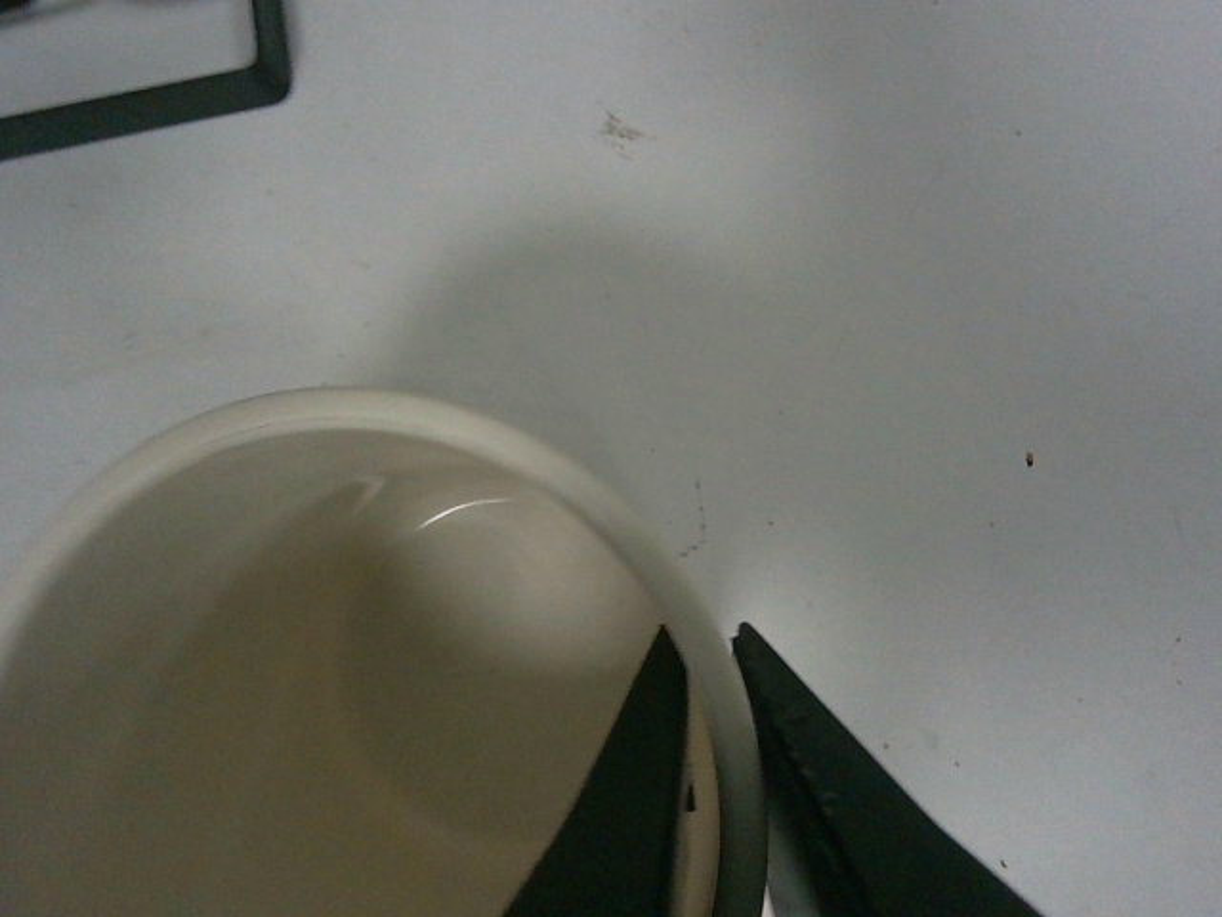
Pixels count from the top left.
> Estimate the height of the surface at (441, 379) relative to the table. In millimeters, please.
0
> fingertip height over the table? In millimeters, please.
66
